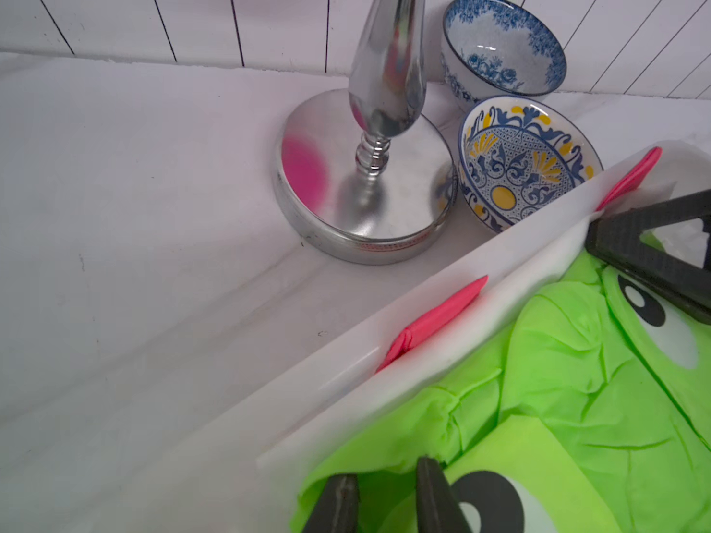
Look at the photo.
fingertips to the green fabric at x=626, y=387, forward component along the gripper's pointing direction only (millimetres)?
31
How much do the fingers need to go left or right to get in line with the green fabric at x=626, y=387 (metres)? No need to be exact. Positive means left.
-0.10
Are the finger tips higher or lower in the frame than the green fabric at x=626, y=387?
lower
